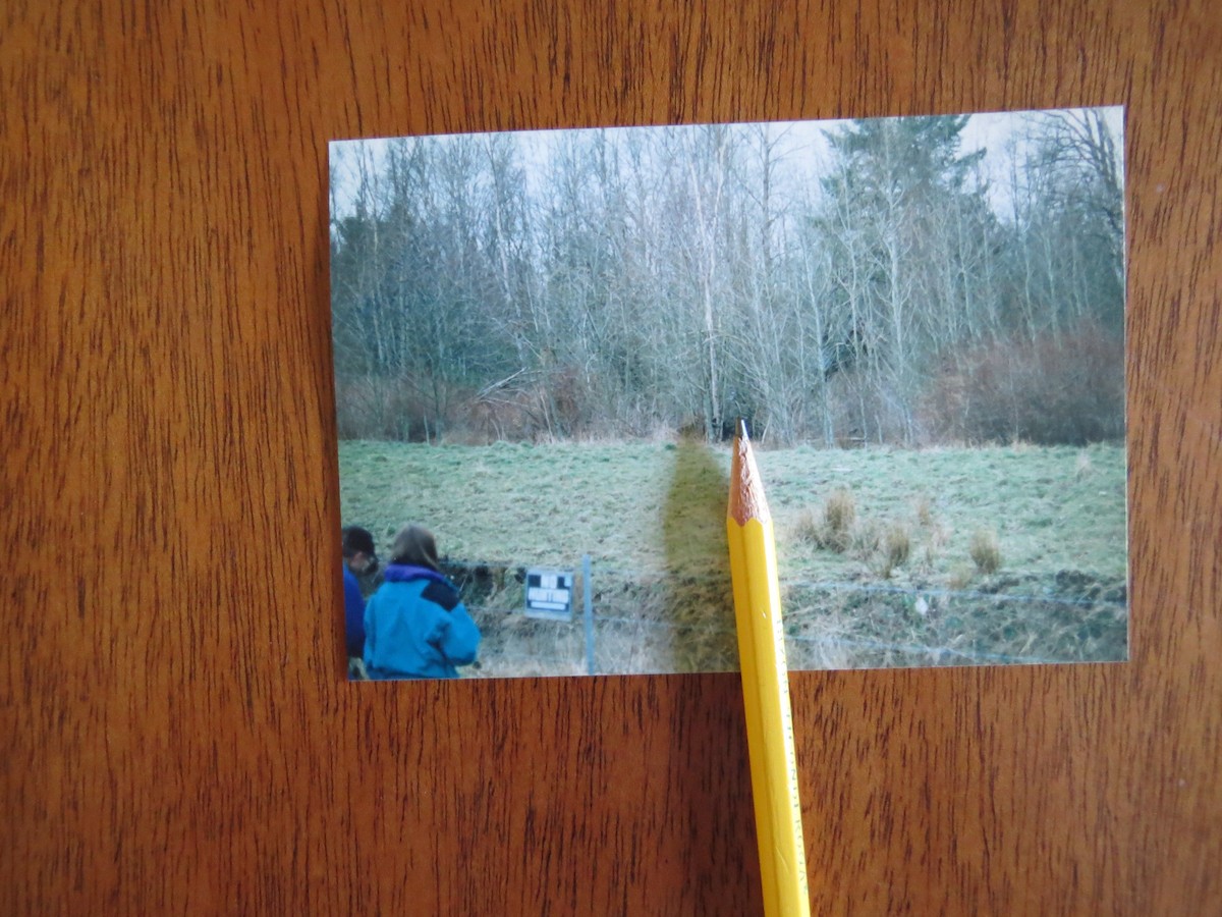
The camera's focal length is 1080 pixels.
Measured point to point, the point at <152, 496> and the printed photograph at <714, 322> are 9.8 centimetres apart.
In the real scene, the point at <630, 591> and the point at <266, 639> are separated by 6.1 centimetres, point to point.
The distance from the camera to the printed photograph is 17.6 centimetres.
The camera's distance to the point at <266, 639> comes out to 18.0 centimetres.
